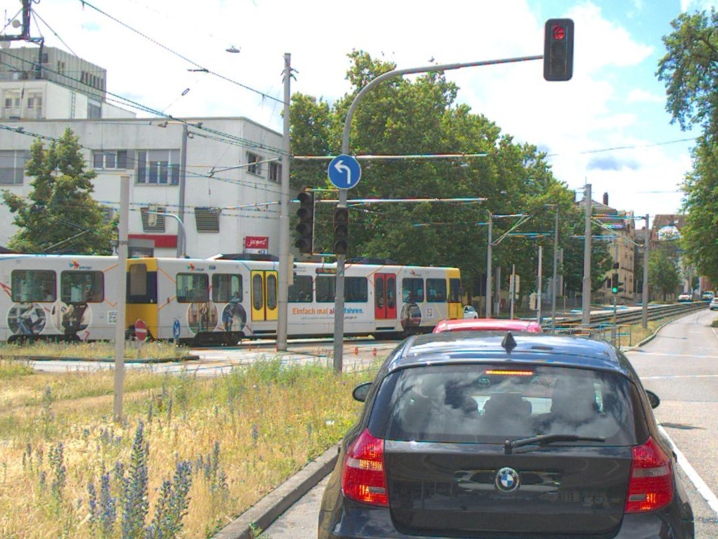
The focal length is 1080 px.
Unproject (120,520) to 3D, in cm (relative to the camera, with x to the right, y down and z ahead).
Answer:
(-133, 134, 614)

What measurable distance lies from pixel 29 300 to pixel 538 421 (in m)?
38.0

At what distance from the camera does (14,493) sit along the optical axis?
797 cm

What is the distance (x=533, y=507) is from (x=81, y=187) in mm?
62789

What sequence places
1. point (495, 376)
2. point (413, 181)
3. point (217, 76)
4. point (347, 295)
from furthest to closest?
1. point (413, 181)
2. point (347, 295)
3. point (217, 76)
4. point (495, 376)

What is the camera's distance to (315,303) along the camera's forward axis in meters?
48.1

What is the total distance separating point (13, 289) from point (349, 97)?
141ft

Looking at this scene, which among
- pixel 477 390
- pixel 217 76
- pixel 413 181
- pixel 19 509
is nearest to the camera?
pixel 477 390

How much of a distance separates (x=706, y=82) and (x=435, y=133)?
3991 cm

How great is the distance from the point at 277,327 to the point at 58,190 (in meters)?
21.5

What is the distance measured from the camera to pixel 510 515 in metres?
4.31

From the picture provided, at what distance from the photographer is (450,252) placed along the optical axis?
2984 inches

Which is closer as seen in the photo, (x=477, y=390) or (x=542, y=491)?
(x=542, y=491)

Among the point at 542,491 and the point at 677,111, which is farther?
the point at 677,111

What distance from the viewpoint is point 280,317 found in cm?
4674

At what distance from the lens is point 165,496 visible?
295 inches

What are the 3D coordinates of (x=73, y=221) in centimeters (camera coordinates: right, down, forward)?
(-1581, -253, 6201)

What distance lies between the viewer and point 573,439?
14.2ft

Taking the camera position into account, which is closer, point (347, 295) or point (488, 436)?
point (488, 436)

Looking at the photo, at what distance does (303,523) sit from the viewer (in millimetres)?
7984

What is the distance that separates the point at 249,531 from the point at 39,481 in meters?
2.42

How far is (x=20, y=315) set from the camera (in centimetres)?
4046

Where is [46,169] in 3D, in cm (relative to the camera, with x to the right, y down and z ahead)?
(-1800, -548, 6478)
